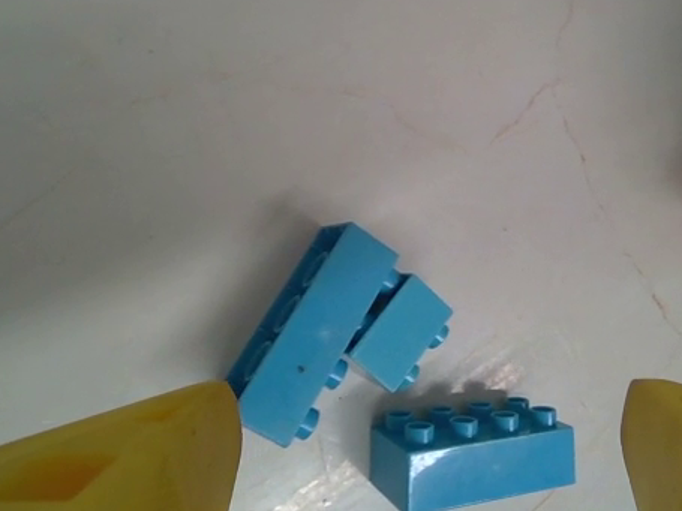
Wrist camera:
Operator: Will moving the gripper forward by 4.8 cm undershoot the blue brick at (408, 316) at the fingertips?
Robot: Yes.
Operator: Express, in the camera's frame, the shift needed to bring the blue brick at (408, 316) to the location of the blue lego at (441, 462): left/right, up/down, forward/back.
Robot: Right: 1.0 cm / down: 4.5 cm / back: 0.1 cm.
